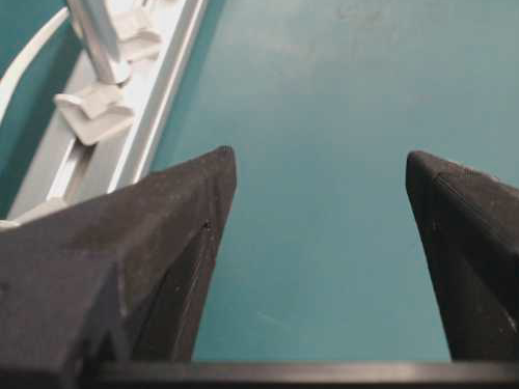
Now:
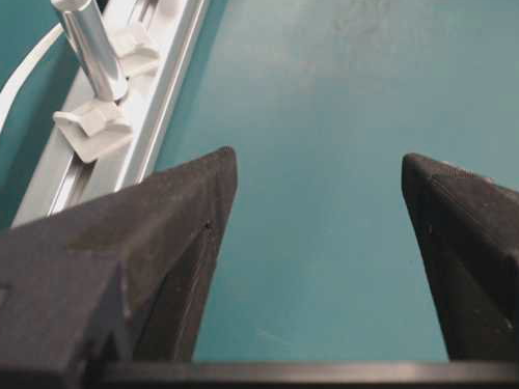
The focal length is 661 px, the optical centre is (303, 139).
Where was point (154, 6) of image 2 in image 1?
out of view
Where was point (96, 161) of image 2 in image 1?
[96, 144]
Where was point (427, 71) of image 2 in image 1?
[429, 58]
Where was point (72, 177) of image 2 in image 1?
[73, 161]
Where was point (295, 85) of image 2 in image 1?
[297, 72]
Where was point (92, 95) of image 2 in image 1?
[94, 79]
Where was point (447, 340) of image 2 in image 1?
on the gripper
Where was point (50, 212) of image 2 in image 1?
[50, 196]
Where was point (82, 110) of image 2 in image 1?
[84, 93]
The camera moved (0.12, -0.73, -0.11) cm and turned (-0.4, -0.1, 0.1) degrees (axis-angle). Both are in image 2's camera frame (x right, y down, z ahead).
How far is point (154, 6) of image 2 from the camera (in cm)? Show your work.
In image 1: out of view, so can't triangulate
Estimated depth ≈ 25.5 cm
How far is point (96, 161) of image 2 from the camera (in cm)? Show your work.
In image 1: (96, 144)
Lens distortion: small
Corrected for the turn = (96, 144) rotated by (0.4, 0.1, -0.1) degrees = (97, 140)
Shift in y = 140 − 161 = -21 px
Pixels from centre = 140 − 139 = 1 px
Depth = (focal length × move down − pixels from centre × move ahead) ÷ shift = (661 × (-0.73) − 1 × (-0.11)) ÷ (-21) = (-482.53 − (-0.11)) ÷ (-21) = -482.42 ÷ (-21) = 23.0 cm
